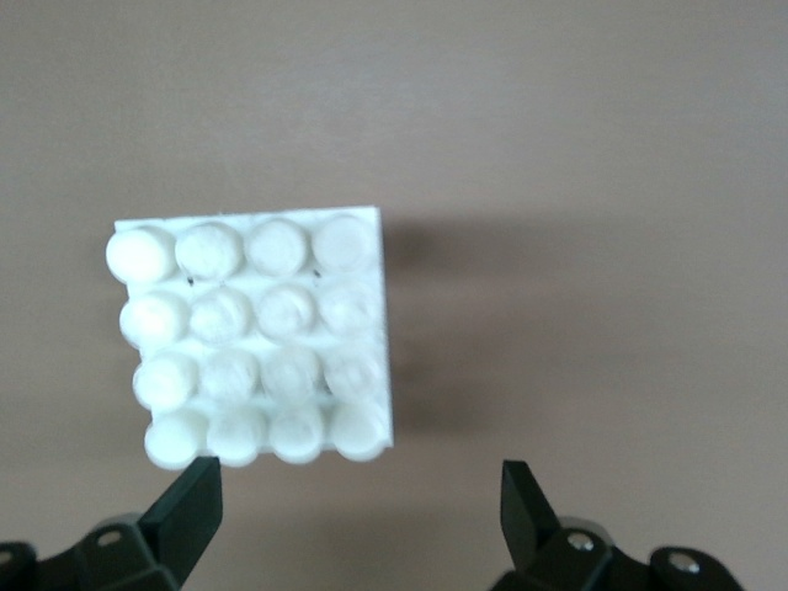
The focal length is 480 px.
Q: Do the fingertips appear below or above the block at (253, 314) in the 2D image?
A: The fingertips appear below the block at (253, 314) in the 2D image.
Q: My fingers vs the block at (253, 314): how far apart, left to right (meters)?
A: Something like 0.060 meters to the left.
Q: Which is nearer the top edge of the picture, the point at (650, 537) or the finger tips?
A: The finger tips are closer to the top edge than the point at (650, 537).
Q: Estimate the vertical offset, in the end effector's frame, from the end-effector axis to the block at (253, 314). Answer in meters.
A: The gripper should go 0.042 meters up.
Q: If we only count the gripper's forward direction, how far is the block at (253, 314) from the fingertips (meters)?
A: 0.080 meters in the pointing direction.
